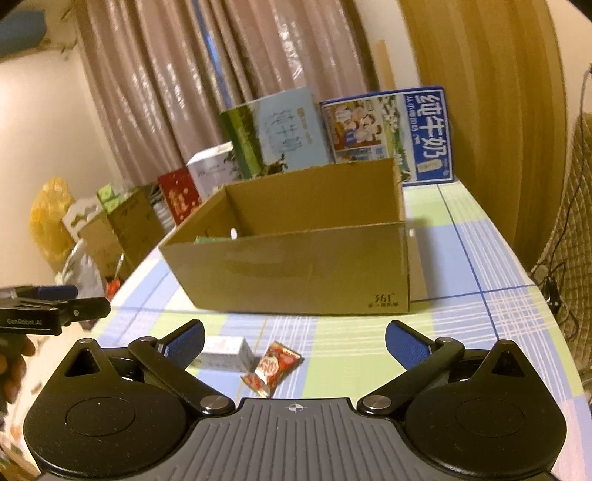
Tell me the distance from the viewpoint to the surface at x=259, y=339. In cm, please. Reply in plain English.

The depth is 35.7 centimeters.

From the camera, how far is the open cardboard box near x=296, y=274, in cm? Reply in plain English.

About 32.3 centimeters.

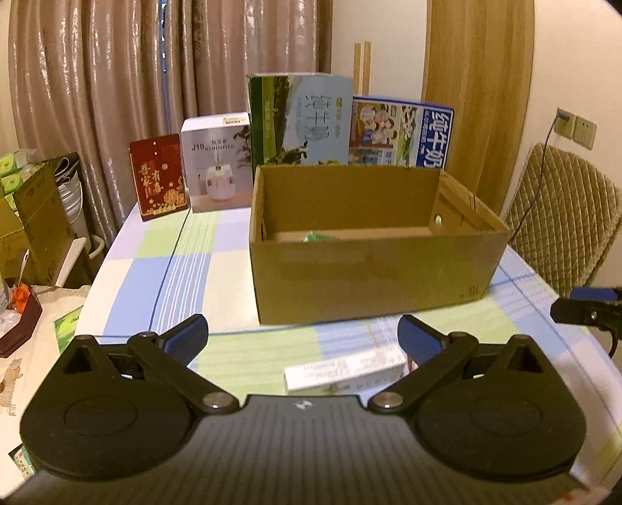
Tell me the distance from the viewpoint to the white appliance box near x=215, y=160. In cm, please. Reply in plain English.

The depth is 52.6 centimeters.

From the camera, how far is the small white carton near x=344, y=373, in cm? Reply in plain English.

About 26.3 centimeters.

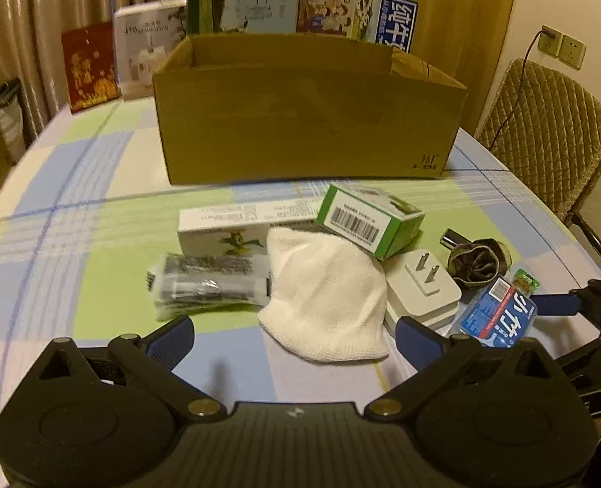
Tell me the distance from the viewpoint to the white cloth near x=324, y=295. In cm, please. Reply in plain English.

The depth is 19.6 centimeters.

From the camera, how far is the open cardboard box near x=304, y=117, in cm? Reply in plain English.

About 28.4 centimeters.

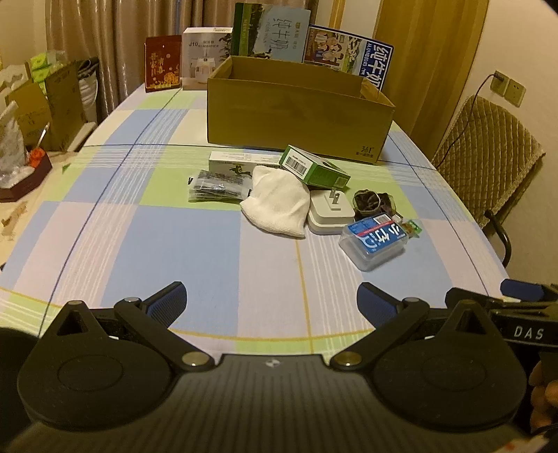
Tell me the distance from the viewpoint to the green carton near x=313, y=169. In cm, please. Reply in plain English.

The depth is 31.8 centimeters.

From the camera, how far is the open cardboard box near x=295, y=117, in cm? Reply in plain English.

About 42.6 centimeters.

